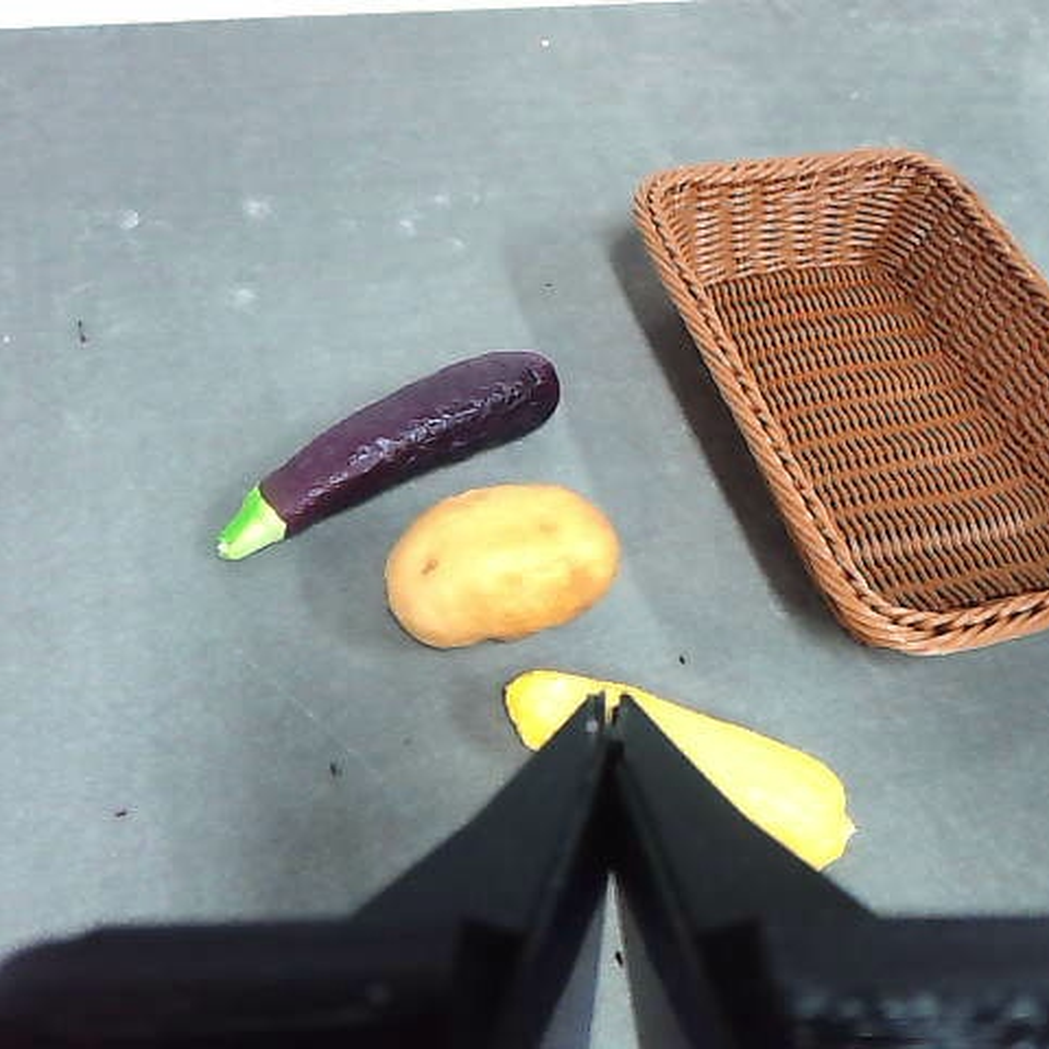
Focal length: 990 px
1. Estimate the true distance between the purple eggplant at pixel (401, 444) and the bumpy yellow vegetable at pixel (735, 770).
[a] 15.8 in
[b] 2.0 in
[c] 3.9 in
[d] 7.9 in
d
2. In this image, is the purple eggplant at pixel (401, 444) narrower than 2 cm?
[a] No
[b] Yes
a
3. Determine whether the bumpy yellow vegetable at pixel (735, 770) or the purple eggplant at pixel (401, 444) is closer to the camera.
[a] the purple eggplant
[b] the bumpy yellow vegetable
b
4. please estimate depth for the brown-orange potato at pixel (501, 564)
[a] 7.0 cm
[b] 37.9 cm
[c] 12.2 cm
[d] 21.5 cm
b
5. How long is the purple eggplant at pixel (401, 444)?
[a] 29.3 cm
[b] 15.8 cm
b
